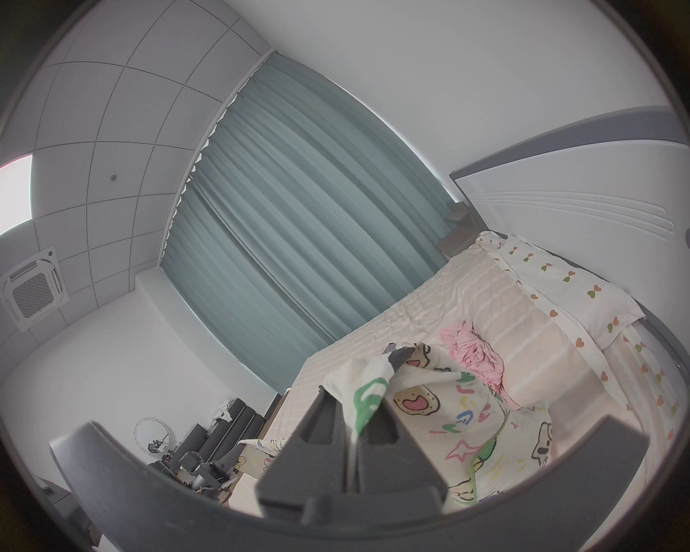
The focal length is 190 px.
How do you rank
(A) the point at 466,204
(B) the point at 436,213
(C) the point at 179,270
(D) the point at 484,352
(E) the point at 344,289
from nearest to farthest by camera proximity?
(D) the point at 484,352 < (A) the point at 466,204 < (B) the point at 436,213 < (E) the point at 344,289 < (C) the point at 179,270

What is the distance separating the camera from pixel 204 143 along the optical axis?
148.0 centimetres

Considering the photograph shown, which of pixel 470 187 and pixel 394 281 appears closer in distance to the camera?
pixel 470 187

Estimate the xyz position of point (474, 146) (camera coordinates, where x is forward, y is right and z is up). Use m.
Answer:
(0.552, 0.522, 0.516)

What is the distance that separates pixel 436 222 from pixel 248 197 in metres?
1.73

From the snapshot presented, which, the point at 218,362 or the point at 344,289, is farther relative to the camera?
the point at 218,362

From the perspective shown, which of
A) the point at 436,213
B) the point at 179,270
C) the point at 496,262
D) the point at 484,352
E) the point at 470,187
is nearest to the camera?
the point at 484,352

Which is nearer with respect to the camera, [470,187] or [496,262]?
[496,262]

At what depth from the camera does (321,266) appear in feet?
5.49

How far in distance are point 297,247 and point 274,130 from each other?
43.60 inches

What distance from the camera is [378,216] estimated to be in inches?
56.69

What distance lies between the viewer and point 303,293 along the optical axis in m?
1.80

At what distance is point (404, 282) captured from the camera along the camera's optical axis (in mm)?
1570

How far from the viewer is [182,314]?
7.249 ft

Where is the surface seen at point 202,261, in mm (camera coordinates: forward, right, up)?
(1983, -1789, 183)

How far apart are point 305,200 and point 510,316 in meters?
1.56

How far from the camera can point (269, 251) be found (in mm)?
1727

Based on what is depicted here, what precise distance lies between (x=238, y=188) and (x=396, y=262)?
5.472 ft

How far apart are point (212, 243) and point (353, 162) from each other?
175.9 cm

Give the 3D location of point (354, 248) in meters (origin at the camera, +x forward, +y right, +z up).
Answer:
(1.559, 0.089, 0.235)

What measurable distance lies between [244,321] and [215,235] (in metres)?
1.09

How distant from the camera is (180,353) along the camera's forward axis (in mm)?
1971

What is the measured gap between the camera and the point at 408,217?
4.706 feet
